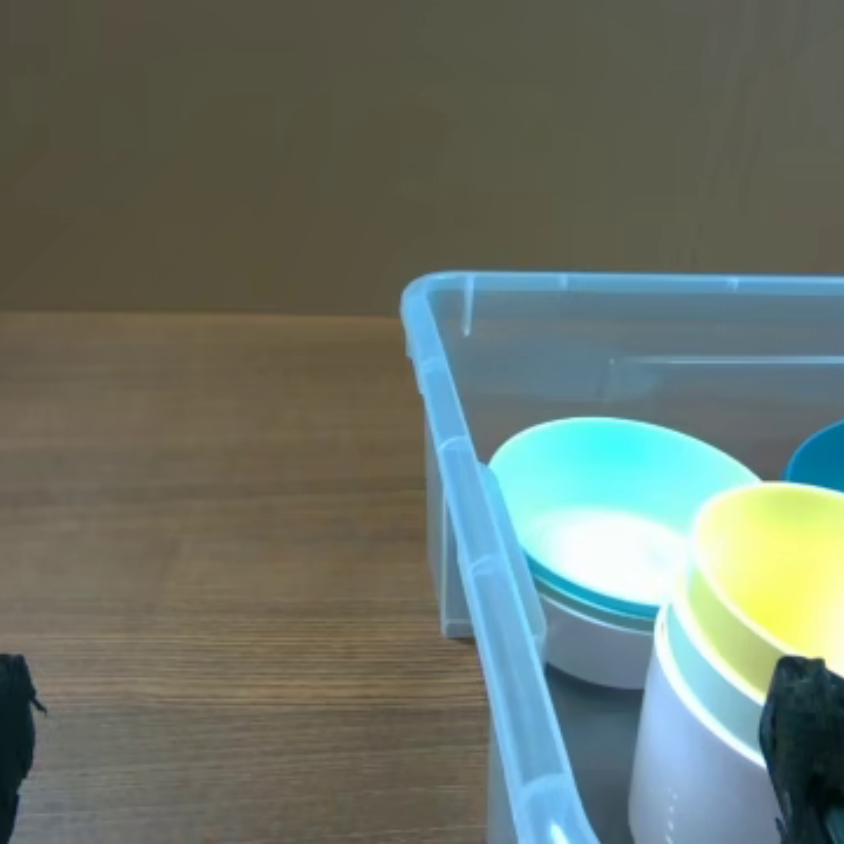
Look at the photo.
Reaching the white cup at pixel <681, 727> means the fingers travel 0.072 m right, 0.082 m down and 0.069 m forward.
